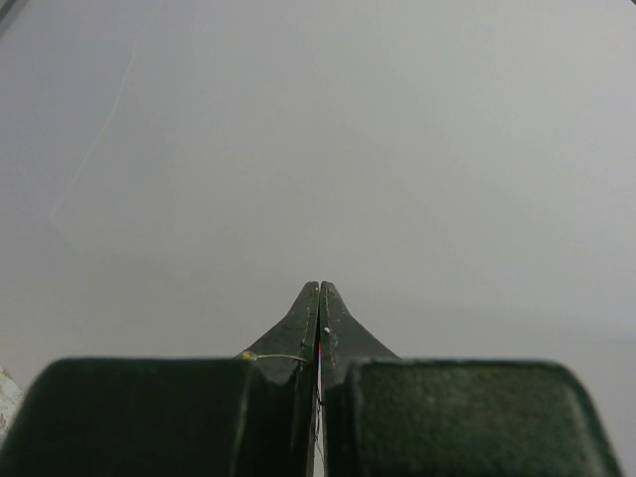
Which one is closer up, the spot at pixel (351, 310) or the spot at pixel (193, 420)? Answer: Comparing how far the spot at pixel (351, 310) and the spot at pixel (193, 420) are from the camera, the nearer is the spot at pixel (193, 420).
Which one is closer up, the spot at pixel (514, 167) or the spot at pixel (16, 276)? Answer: Comparing how far the spot at pixel (514, 167) and the spot at pixel (16, 276) are from the camera, the nearer is the spot at pixel (514, 167).
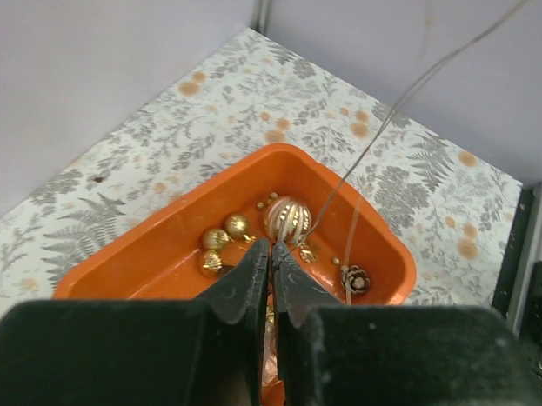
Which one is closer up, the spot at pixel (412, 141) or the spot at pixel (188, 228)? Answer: Comparing how far the spot at pixel (412, 141) and the spot at pixel (188, 228) are from the camera, the nearer is the spot at pixel (188, 228).
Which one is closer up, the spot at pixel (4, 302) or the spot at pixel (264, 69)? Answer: Comparing how far the spot at pixel (4, 302) and the spot at pixel (264, 69) are from the camera, the nearer is the spot at pixel (4, 302).
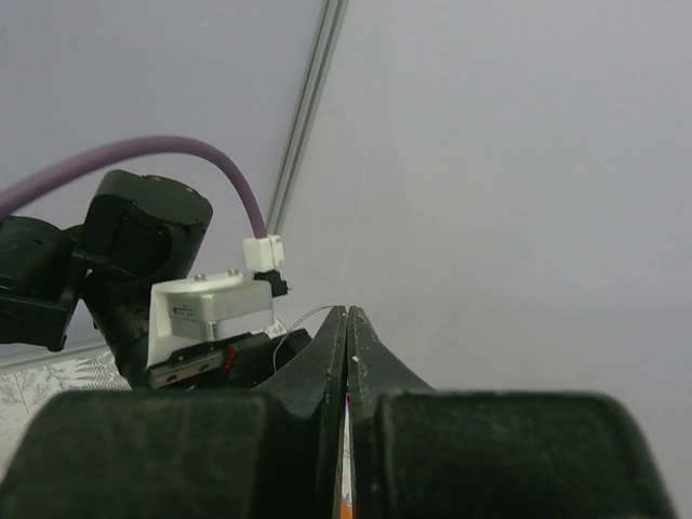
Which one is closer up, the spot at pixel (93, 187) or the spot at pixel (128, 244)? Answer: Comparing how far the spot at pixel (93, 187) and the spot at pixel (128, 244) are from the camera, the nearer is the spot at pixel (128, 244).
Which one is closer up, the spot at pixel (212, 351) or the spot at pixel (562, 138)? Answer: Comparing how far the spot at pixel (212, 351) and the spot at pixel (562, 138) are from the camera, the nearer is the spot at pixel (212, 351).
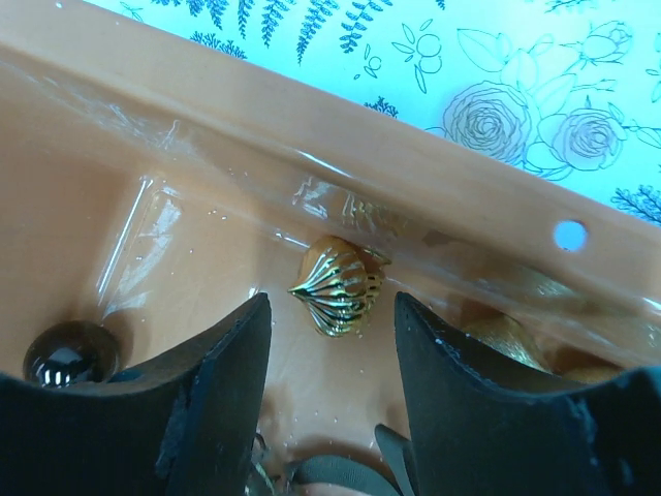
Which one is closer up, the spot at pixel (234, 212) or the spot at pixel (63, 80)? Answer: Comparing how far the spot at pixel (234, 212) and the spot at pixel (63, 80) are from the camera, the nearer is the spot at pixel (63, 80).
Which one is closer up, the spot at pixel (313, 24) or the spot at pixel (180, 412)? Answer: Comparing how far the spot at pixel (313, 24) and the spot at pixel (180, 412) are from the camera, the nearer is the spot at pixel (180, 412).
